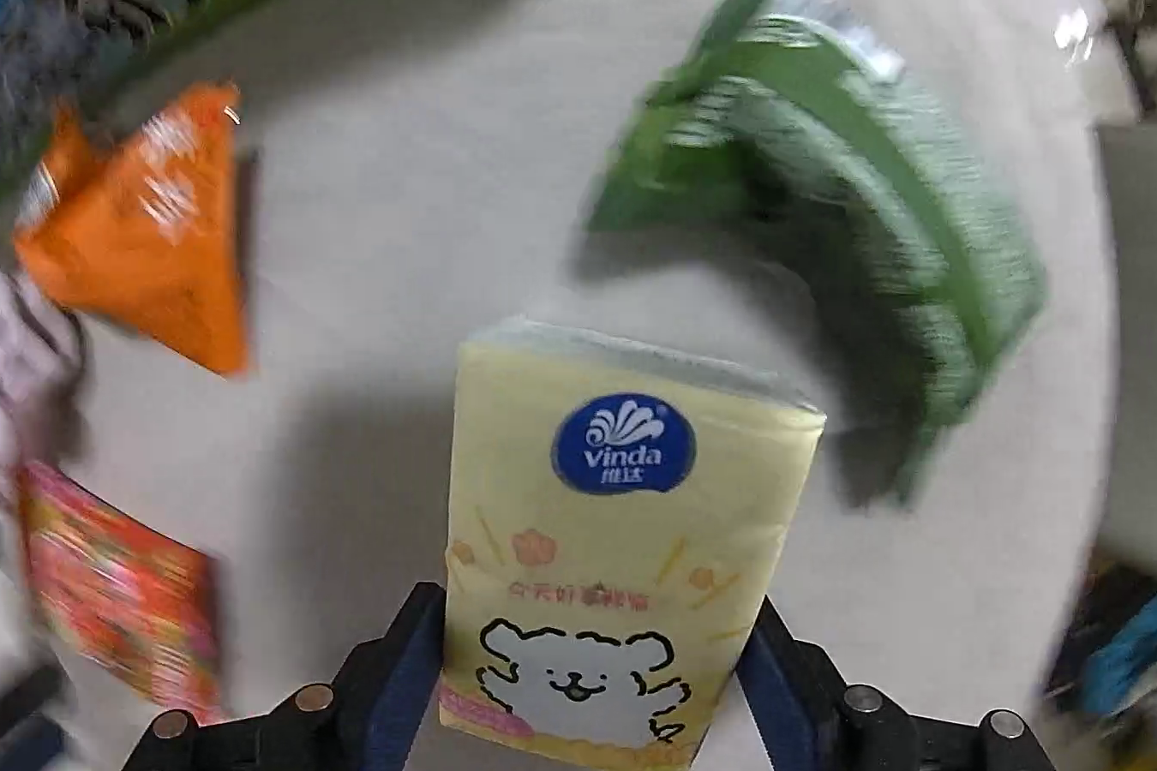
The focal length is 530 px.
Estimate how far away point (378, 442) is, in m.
0.136
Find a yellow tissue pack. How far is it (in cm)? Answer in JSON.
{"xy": [626, 491], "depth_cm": 7.8}
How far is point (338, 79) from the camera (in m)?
0.106
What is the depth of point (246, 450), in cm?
13.5
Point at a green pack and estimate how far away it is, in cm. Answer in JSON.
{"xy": [912, 229], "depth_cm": 9.2}
